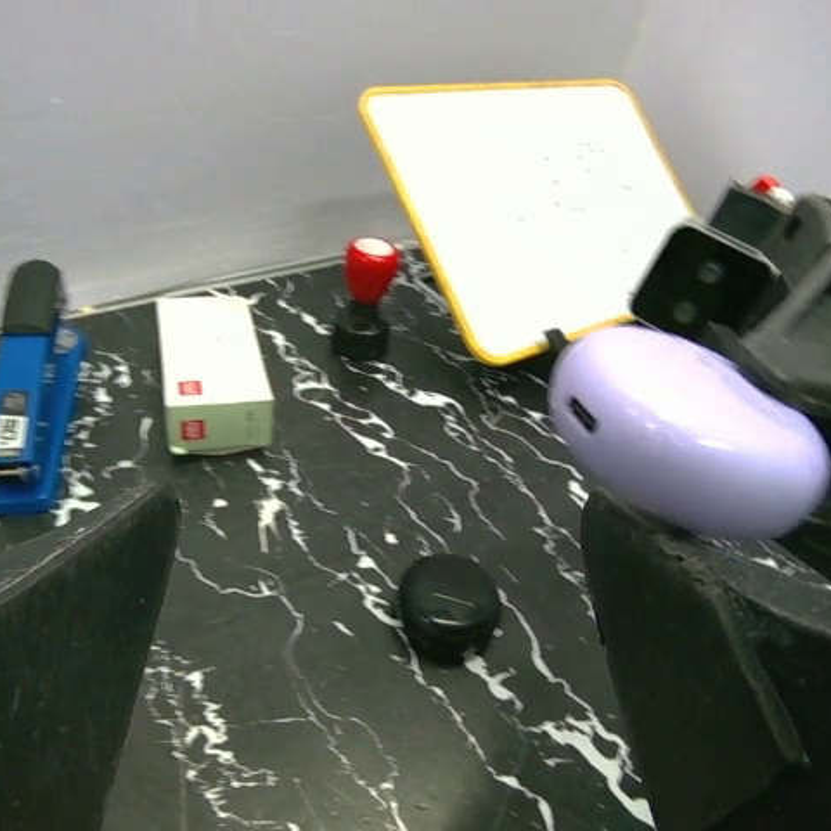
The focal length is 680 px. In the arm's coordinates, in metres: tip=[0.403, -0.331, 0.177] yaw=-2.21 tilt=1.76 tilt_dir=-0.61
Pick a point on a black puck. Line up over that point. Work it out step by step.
Black puck: at (452, 606)
Going straight down, the gripper lands at: (311, 808)
Offset right in the picture ≈ 0.054 m
Offset up in the picture ≈ 0.079 m
Picture right, in the arm's axes = (cos(yaw), sin(yaw)) = (cos(-2.21), sin(-2.21)) = (-0.597, -0.803)
Picture up, in the arm's axes = (-sin(yaw), cos(yaw)) = (0.803, -0.597)
Move = offset right × picture right + offset up × picture up = 0.054 × (-0.597, -0.803) + 0.079 × (0.803, -0.597) = (0.031, -0.091) m
New position = tip + move = (0.403, -0.331) + (0.031, -0.091) = (0.434, -0.422) m
Length of the move = √(0.031² + (-0.091)²) = 0.096 m
Lined up to begin with (within 0.02 m)? 0.096 ≥ 0.02, so no
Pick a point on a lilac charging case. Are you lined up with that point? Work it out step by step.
Lilac charging case: at (660, 419)
Going straight down, the gripper lands at: (311, 808)
Offset right in the picture ≈ 0.038 m
Offset up in the picture ≈ -0.021 m (measured parallel to the ground, though from here the point appears above the landing spot)
Picture right, in the arm's axes = (cos(yaw), sin(yaw)) = (cos(-2.21), sin(-2.21)) = (-0.597, -0.803)
Picture up, in the arm's axes = (-sin(yaw), cos(yaw)) = (0.803, -0.597)
Move = offset right × picture right + offset up × picture up = 0.038 × (-0.597, -0.803) + (-0.021) × (0.803, -0.597) = (-0.040, -0.018) m
New position = tip + move = (0.403, -0.331) + (-0.040, -0.018) = (0.363, -0.349) m
Length of the move = √((-0.040)² + (-0.018)²) = 0.044 m
Lined up (within 0.02 m)? 0.044 ≥ 0.02, so no
